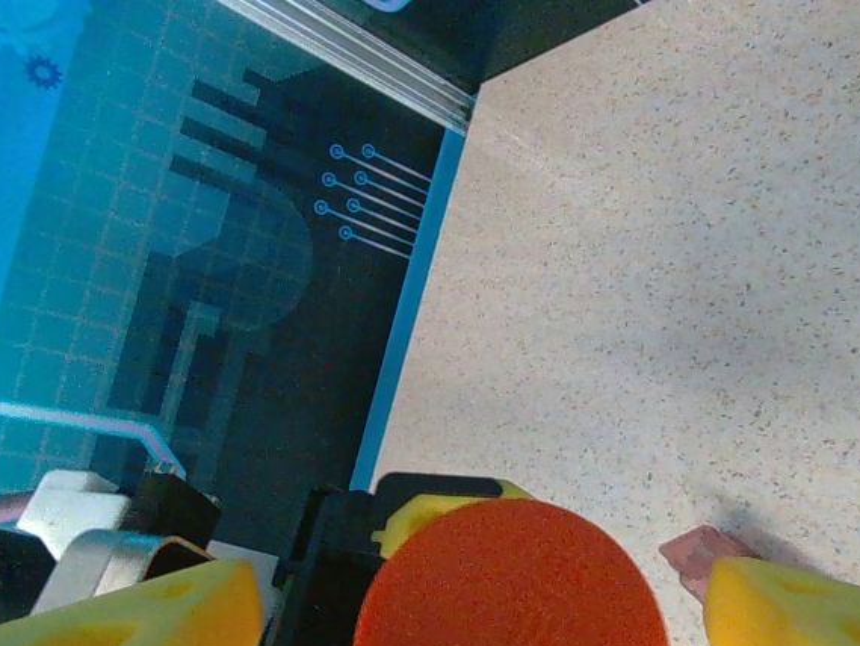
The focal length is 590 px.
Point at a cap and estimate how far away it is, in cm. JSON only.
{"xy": [514, 613], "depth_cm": 8.4}
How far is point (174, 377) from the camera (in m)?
0.66
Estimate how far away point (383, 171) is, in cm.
77.6
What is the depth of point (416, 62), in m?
0.75
